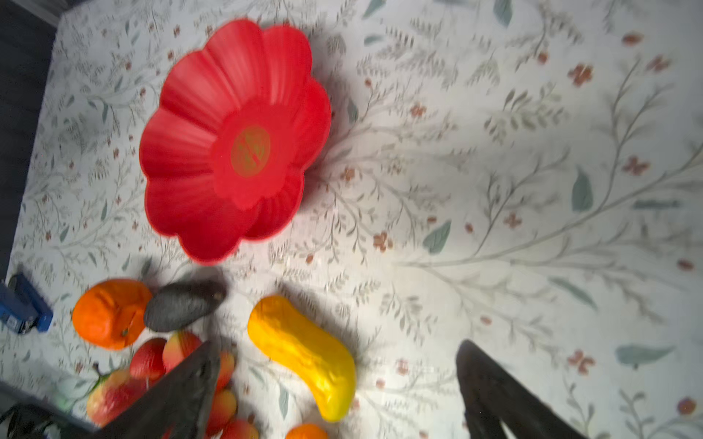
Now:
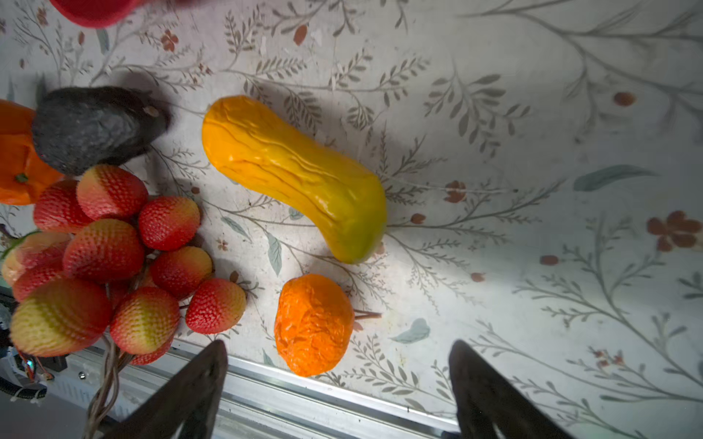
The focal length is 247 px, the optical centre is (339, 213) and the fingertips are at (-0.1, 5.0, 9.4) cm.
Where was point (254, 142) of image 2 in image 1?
[277, 334]
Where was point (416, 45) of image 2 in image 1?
[372, 274]
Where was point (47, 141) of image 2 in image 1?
[154, 316]
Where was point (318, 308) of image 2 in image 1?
out of view
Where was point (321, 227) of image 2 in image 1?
[313, 393]
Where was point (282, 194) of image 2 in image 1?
[290, 368]
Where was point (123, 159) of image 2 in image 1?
[192, 322]
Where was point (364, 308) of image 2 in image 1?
out of view
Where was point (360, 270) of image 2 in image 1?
[342, 421]
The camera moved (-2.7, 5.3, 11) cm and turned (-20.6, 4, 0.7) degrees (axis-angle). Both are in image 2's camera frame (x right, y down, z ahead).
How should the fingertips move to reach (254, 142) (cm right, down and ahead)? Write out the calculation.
Same point in image 1: (277, 334)
Lens distortion: small, but non-square pixels can throw off triangulation
Depth by eye ≈ 12.3 cm
Right of the camera = (x − centre x) × depth / focal length = (254 − 339) × 12.3 / 247 = -4.2 cm
Down from the camera = (y − centre y) × depth / focal length = (142 − 213) × 12.3 / 247 = -3.5 cm
Offset = (right, down, depth) − fingertips = (-4.2, -3.5, 12.3) − (-0.1, 5.0, 9.4) = (-4.1, -8.5, 2.9) cm
Between the fingers? no
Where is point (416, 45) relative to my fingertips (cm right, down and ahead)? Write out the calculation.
Same point in image 1: (372, 274)
Lens distortion: small, but non-square pixels can throw off triangulation
Depth by eye ≈ 13.3 cm
Right of the camera ≈ 4.2 cm
Down from the camera ≈ -8.5 cm
Offset = (right, down, depth) − fingertips = (4.2, -8.5, 13.3) − (-0.1, 5.0, 9.4) = (4.3, -13.5, 3.9) cm
Between the fingers? no
